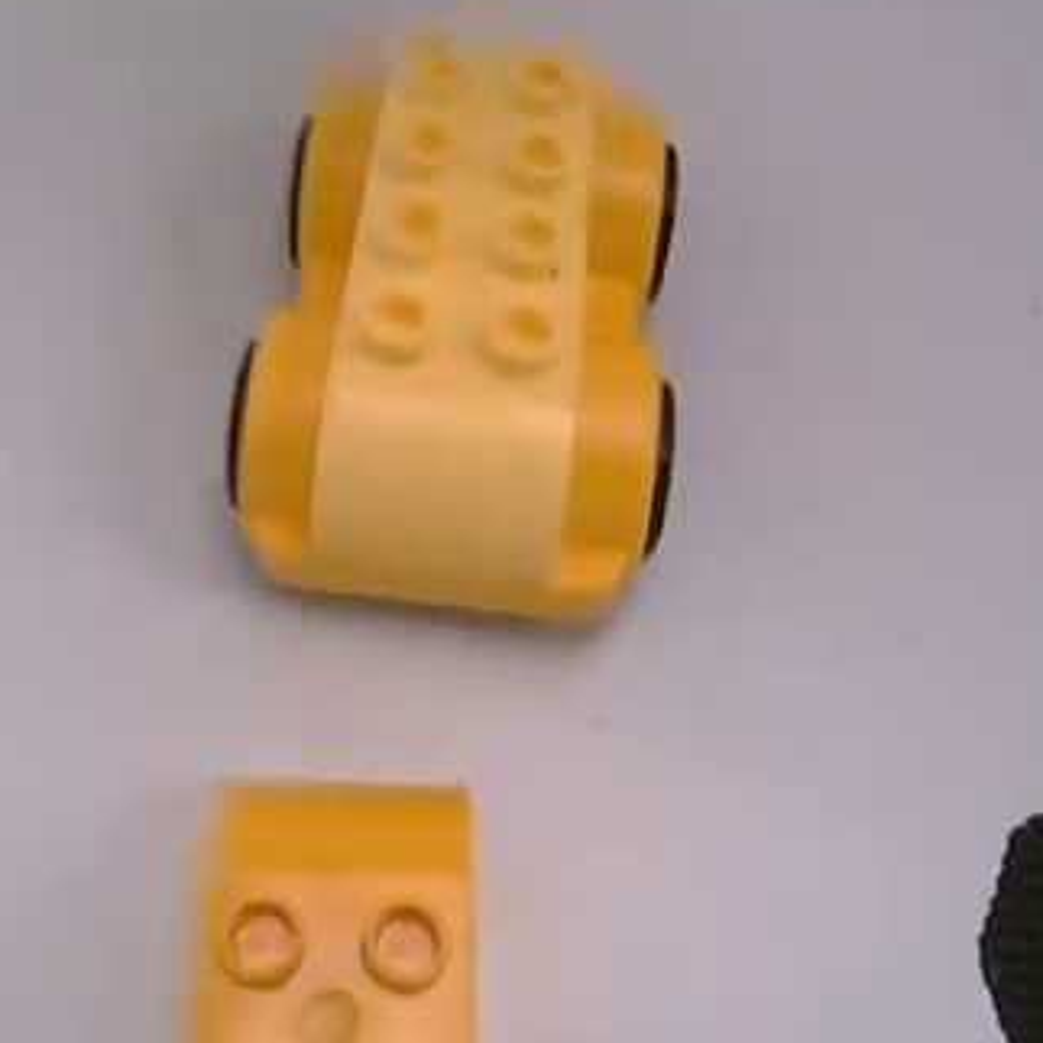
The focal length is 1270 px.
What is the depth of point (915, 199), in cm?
22.9
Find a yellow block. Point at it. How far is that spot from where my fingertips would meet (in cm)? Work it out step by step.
Where the fingertips would meet: at (387, 895), depth ≈ 9.5 cm
Yellow block: at (332, 996), depth ≈ 13.4 cm
Ahead = object depth − fingertip depth = 13.4 − 9.5 = 3.9 cm
Right of the fingertips ≈ -0.6 cm
Down from the fingertips ≈ 2.5 cm
Straight-line distance = √(ahead² + right² + down²) = √(3.9² + (-0.6)² + 2.5²) = 4.7 cm
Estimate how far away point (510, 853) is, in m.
0.17
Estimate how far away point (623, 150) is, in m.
0.19
